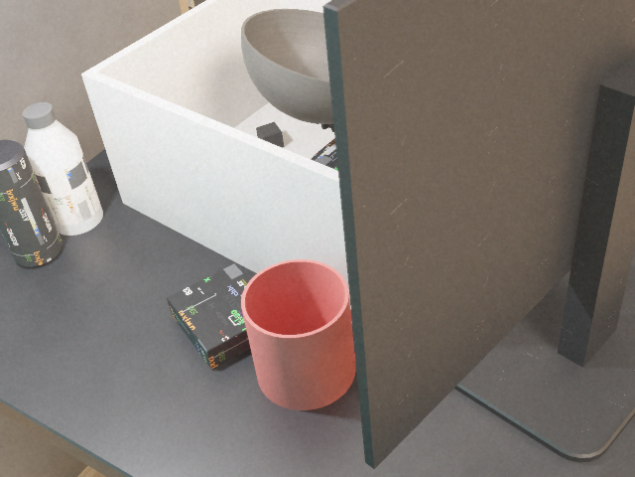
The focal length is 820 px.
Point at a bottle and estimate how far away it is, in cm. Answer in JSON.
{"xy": [61, 171], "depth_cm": 85.4}
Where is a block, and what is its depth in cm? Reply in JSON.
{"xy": [271, 134], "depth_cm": 97.3}
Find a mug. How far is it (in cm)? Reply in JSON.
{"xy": [297, 310], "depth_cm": 74.8}
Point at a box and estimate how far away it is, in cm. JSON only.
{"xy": [213, 315], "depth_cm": 76.2}
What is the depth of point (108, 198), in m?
0.954
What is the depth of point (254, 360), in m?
0.702
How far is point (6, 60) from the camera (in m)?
1.098
